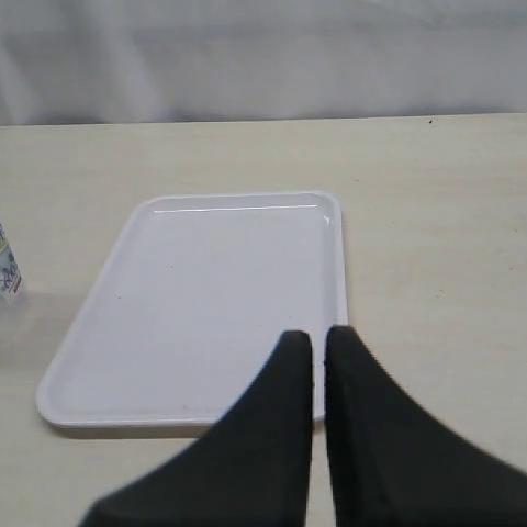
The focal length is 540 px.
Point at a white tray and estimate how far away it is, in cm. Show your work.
Position in the image: (205, 277)
Opposite edges: (78, 314), (346, 305)
Span in pixels = √((346 − 78)² + (314 − 305)²) = 268 px
Physical span ≈ 19.5 cm
Depth = focal length × physical span ÷ span in pixels = 540 × 19.5 ÷ 268 = 39.3 cm
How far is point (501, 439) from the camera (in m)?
0.308
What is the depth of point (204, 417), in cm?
32.1
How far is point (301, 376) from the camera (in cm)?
9.2
